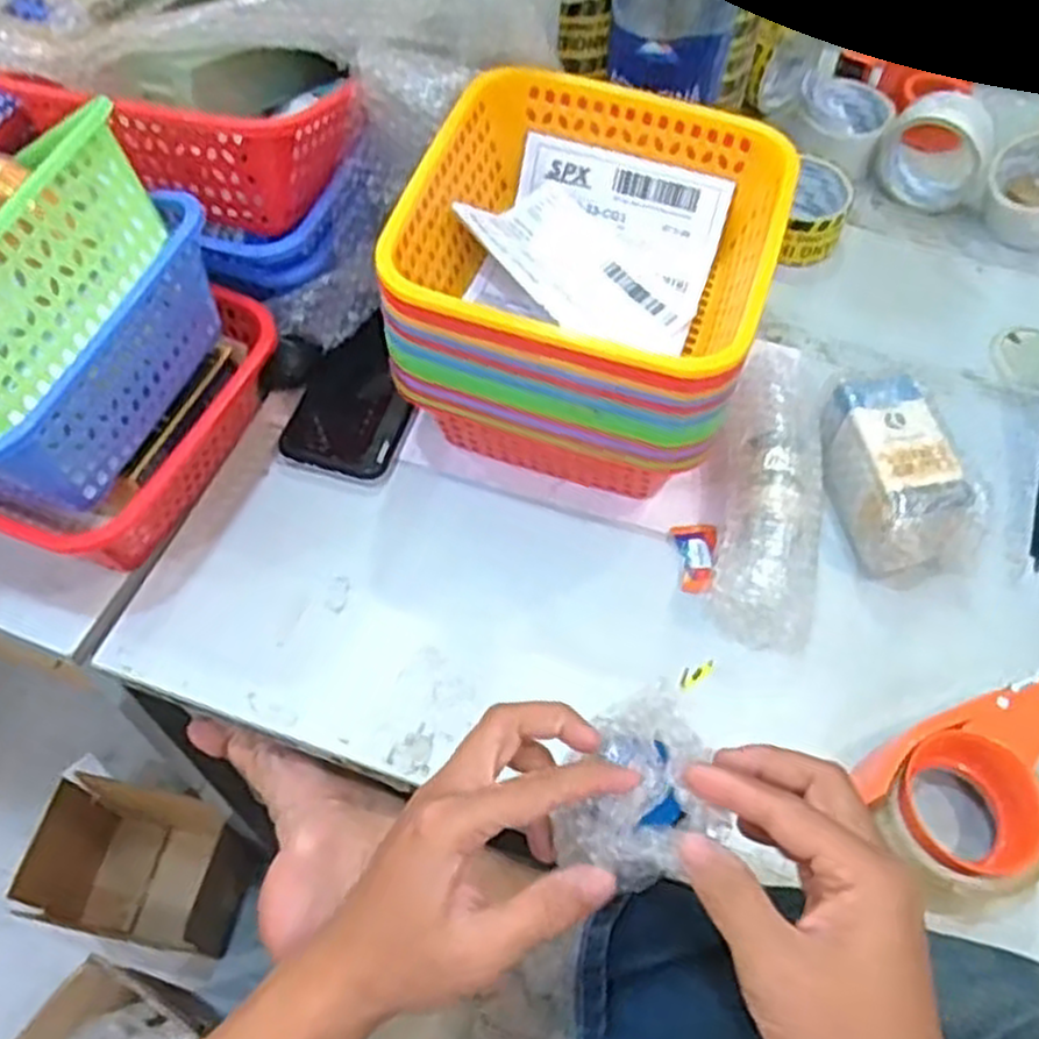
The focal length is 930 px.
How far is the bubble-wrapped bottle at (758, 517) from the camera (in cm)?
64.4
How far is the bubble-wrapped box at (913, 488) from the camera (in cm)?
65.2
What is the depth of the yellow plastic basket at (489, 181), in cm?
60.5
